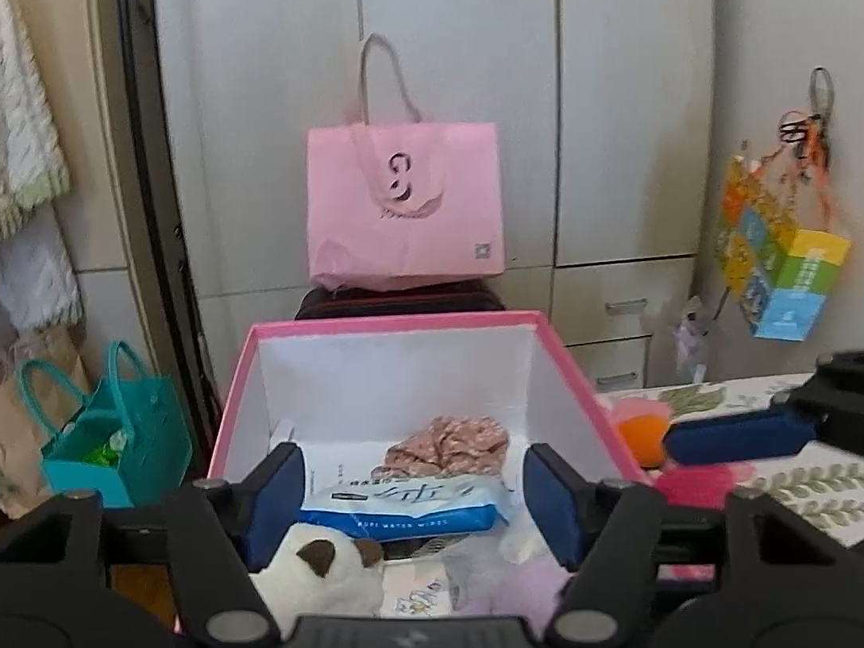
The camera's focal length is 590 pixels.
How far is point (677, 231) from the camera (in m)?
1.15
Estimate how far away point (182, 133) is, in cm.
95.0
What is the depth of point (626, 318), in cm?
123.1
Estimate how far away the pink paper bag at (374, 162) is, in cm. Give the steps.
Actual span ≈ 30.8 cm
Opposite edges: (307, 167), (497, 155)
Apparent span = √((497 - 307)² + (167 - 155)²) = 190 px
Depth = focal length × actual span / apparent span = 590 × 30.8 / 190 = 95.6 cm
